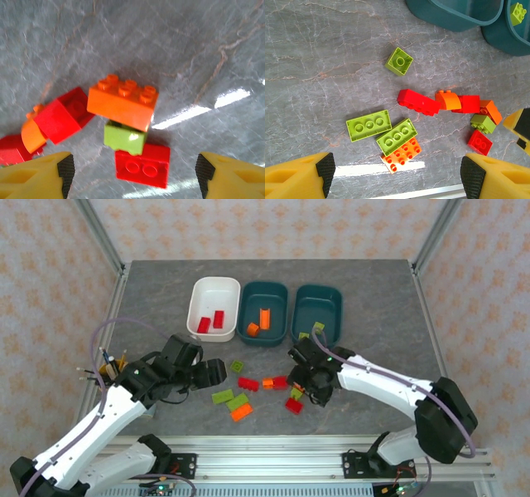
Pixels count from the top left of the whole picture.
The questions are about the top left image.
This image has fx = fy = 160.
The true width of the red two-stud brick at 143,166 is 4.8 centimeters.
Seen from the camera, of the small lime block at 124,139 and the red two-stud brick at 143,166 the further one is the red two-stud brick.
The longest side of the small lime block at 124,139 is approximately 3.2 centimeters.
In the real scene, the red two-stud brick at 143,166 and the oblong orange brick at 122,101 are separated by 6.8 centimeters, point to point.
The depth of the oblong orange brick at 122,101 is 11.0 centimeters.
